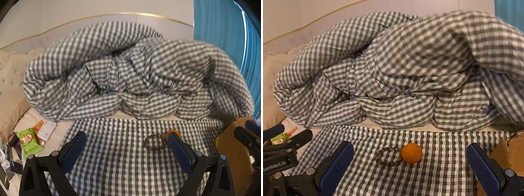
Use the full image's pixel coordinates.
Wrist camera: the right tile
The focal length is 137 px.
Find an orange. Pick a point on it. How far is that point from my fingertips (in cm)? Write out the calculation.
Where the fingertips would meet: at (411, 140), depth ≈ 12.9 cm
Orange: at (411, 153), depth ≈ 33.2 cm
Ahead = object depth - fingertip depth = 33.2 - 12.9 = 20.3 cm
Right of the fingertips ≈ 0.2 cm
Down from the fingertips ≈ 9.1 cm
Distance = sqrt(ahead^2 + right^2 + down^2) = sqrt(20.3^2 + 0.2^2 + 9.1^2) = 22.2 cm
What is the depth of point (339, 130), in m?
0.461
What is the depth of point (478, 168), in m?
0.087
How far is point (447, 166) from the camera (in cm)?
31.5
